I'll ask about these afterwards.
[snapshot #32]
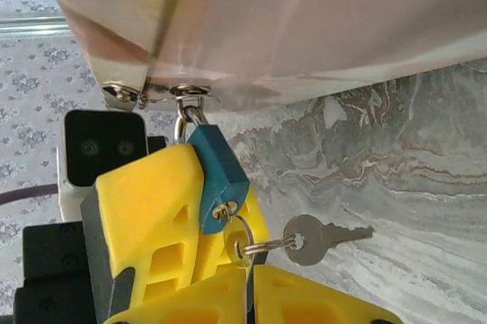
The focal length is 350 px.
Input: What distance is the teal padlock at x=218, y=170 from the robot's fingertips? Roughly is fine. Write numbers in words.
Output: three centimetres
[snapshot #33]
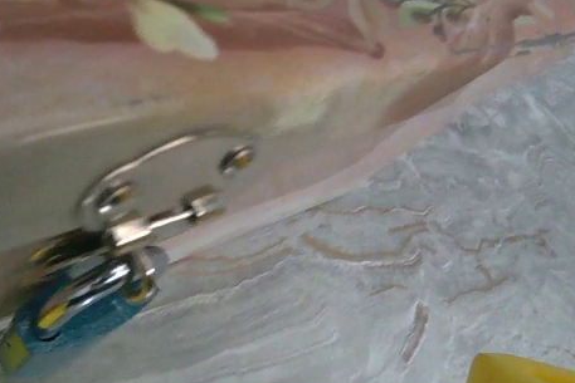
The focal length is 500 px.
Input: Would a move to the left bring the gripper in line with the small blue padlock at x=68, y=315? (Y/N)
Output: Y
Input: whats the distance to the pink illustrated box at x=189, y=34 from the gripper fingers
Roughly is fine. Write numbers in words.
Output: seven centimetres
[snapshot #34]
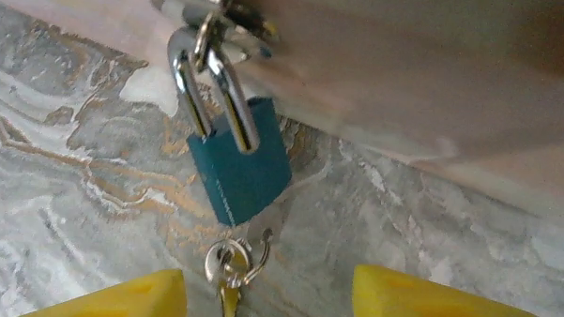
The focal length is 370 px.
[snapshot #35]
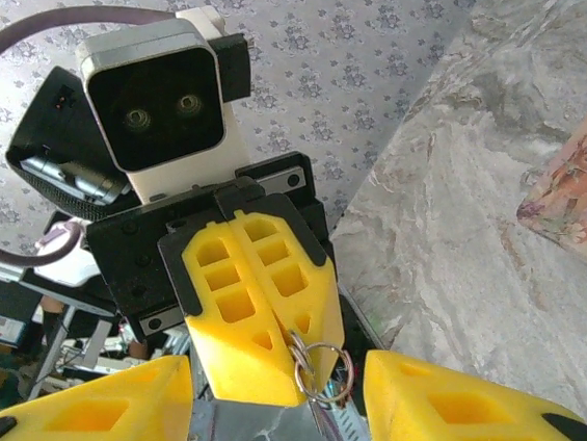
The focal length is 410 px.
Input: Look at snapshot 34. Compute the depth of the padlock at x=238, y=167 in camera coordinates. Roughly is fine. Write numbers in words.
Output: nine centimetres
